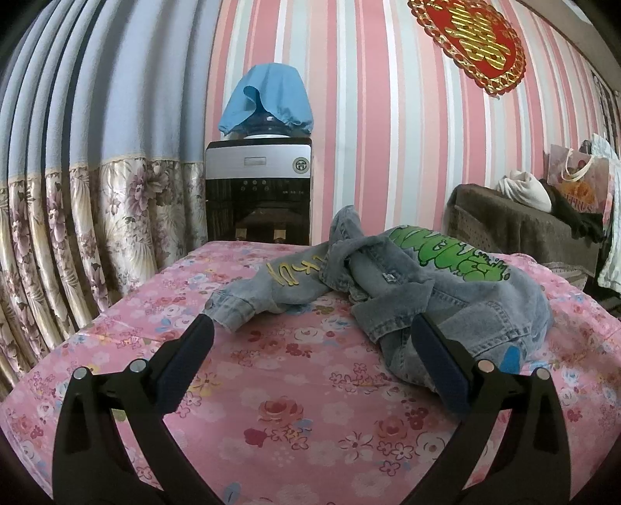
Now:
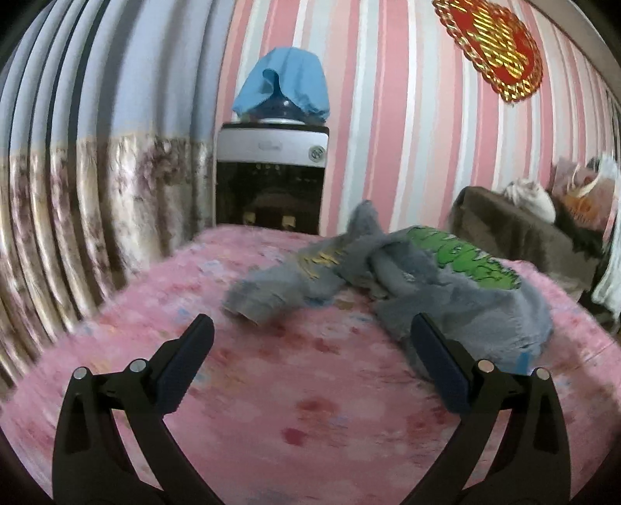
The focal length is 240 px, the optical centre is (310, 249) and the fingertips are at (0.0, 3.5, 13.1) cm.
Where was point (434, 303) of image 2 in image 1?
[413, 302]
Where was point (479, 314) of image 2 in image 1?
[462, 309]
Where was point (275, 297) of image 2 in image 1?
[245, 303]
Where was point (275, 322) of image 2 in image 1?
[250, 328]
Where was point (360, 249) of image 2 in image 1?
[339, 254]
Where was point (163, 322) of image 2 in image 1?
[148, 331]
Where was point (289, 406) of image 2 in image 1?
[255, 408]
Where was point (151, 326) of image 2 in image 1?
[136, 334]
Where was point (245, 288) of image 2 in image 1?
[221, 297]
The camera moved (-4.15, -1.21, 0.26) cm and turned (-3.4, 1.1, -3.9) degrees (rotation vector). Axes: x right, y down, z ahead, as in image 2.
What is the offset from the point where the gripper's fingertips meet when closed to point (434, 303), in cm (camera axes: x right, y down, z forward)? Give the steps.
Same point in image 1: (413, 302)
Lens distortion: too large to triangulate
Depth by eye ≈ 26.8 cm
Right of the camera ≈ 15.6 cm
Down from the camera ≈ 6.9 cm
Offset = (right, down, depth) − fingertips = (15.6, 6.9, 26.8) − (0.0, 3.5, 13.1) = (15.6, 3.4, 13.7) cm
Is that point where the fingertips would close? no
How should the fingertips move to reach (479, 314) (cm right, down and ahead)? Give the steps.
Same point in image 1: (462, 309)
Lens distortion: too large to triangulate
Depth by eye ≈ 20.9 cm
Right of the camera ≈ 18.6 cm
Down from the camera ≈ 7.1 cm
Offset = (right, down, depth) − fingertips = (18.6, 7.1, 20.9) − (0.0, 3.5, 13.1) = (18.6, 3.6, 7.8) cm
Is that point where the fingertips would close? no
